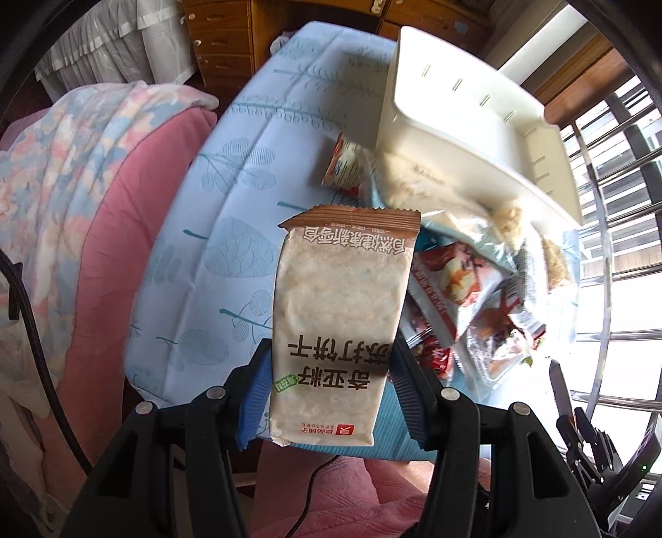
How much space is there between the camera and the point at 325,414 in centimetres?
11.4

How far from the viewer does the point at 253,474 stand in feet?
2.35

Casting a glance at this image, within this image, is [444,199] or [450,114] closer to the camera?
[444,199]

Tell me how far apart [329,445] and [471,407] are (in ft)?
0.28

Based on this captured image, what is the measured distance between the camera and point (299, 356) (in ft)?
0.36

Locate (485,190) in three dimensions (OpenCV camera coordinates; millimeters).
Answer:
(187, -109, 251)

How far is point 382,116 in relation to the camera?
0.827 ft

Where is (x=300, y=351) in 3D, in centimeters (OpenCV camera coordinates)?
(-1.3, 3.1, 11.0)

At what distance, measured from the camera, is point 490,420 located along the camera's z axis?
6.1 centimetres

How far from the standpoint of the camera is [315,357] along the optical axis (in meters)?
0.11

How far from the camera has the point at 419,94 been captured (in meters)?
0.30

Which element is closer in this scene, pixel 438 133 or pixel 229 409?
pixel 229 409

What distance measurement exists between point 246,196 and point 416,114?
261 mm

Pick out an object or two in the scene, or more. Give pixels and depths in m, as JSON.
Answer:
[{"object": "counter", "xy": [232, 232], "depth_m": 0.239}]

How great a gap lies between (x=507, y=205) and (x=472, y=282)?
0.418ft

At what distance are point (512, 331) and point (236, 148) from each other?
374 mm

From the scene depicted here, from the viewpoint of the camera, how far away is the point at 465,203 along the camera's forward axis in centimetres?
22.6
